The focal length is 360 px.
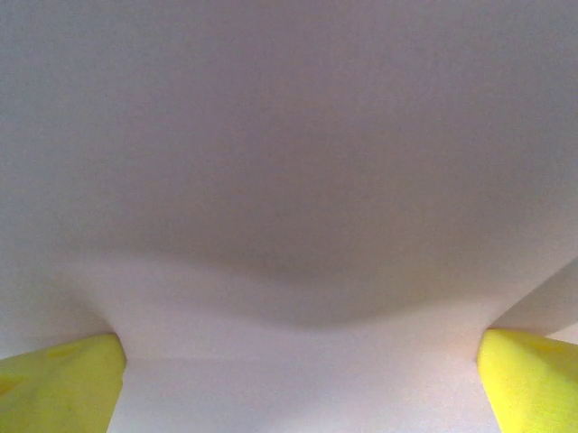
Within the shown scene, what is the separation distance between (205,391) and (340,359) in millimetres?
40

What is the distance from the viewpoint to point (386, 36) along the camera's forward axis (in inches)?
2.22

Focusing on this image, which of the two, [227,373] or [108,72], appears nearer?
[108,72]

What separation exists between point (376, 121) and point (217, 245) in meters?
0.041

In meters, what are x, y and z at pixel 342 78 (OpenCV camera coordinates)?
(0.008, -0.023, 0.059)

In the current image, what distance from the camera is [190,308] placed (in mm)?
85

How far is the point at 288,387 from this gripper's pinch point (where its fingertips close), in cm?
1.5

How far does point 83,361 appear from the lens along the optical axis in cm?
7.8

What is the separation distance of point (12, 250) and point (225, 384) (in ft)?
0.206

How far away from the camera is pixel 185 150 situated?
0.066 metres

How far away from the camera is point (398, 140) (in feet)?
0.212

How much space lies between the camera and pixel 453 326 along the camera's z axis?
8.8 centimetres

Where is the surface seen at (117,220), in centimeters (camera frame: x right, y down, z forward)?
(-3.7, 0.1, 7.3)

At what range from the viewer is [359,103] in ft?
0.202

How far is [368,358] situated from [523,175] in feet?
0.190

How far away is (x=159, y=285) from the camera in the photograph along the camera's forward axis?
8.2 cm

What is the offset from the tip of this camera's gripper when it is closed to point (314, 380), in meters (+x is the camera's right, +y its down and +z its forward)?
(0.005, 0.010, 0.005)

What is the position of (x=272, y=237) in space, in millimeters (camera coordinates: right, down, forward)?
(-4, 4, 75)

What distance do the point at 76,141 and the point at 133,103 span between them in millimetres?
14

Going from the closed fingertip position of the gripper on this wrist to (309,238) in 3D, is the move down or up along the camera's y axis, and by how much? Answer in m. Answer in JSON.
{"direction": "up", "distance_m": 0.030}

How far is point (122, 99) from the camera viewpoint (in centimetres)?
6.1

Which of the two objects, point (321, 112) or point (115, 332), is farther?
point (115, 332)

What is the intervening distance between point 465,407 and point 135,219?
0.346ft

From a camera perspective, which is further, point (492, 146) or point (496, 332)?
point (496, 332)

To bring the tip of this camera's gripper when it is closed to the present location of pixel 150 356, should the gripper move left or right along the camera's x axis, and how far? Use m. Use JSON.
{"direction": "left", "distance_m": 0.040}
